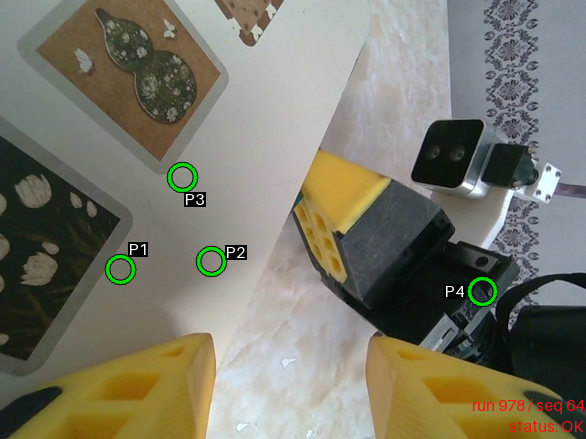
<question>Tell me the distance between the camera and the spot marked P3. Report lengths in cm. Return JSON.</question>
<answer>{"value_cm": 9.4}</answer>
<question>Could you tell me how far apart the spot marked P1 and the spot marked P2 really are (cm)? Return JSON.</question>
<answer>{"value_cm": 2.6}</answer>
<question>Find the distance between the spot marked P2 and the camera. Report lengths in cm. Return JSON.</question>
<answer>{"value_cm": 10.2}</answer>
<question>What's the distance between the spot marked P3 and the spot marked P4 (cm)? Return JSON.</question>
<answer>{"value_cm": 13.8}</answer>
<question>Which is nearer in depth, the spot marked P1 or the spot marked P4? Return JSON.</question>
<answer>{"value": "spot marked P1"}</answer>
